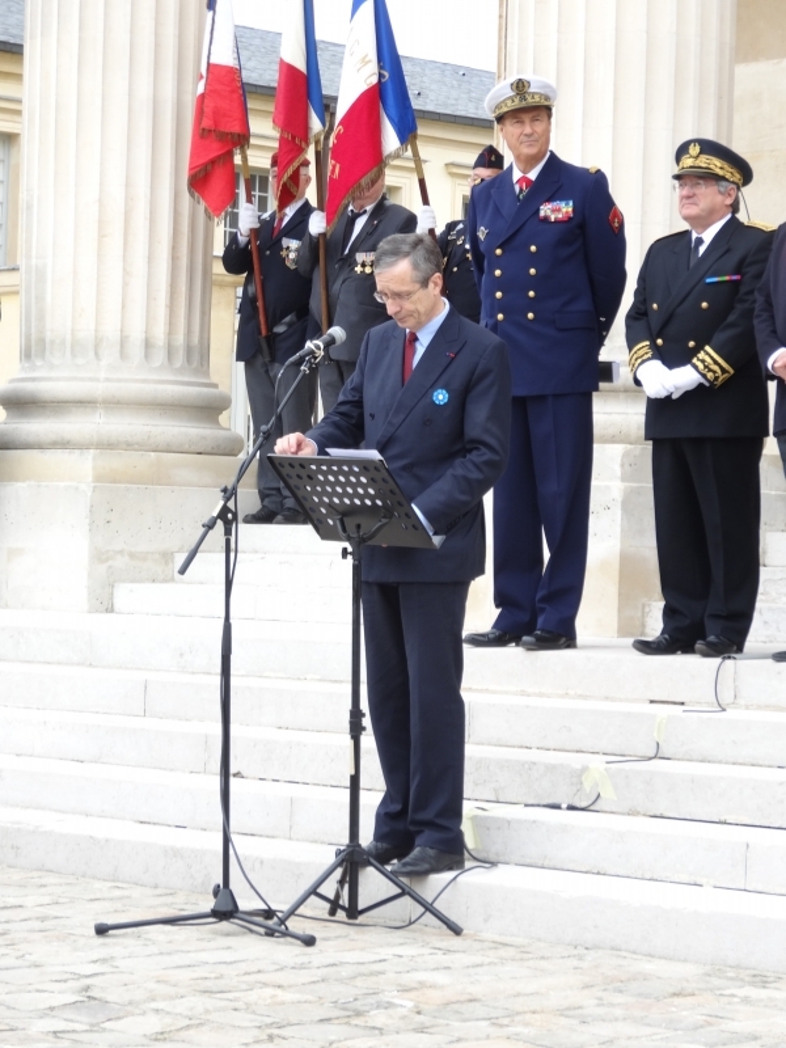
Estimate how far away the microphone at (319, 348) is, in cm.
1249.2
